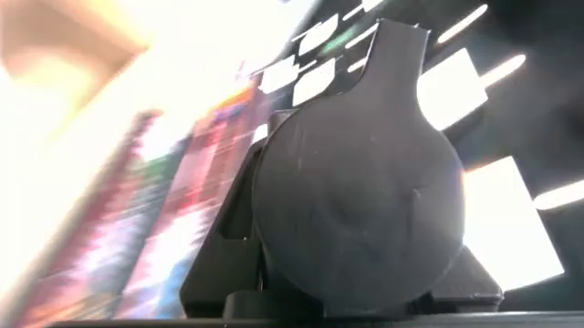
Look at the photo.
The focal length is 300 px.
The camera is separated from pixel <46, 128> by 19.9 in.
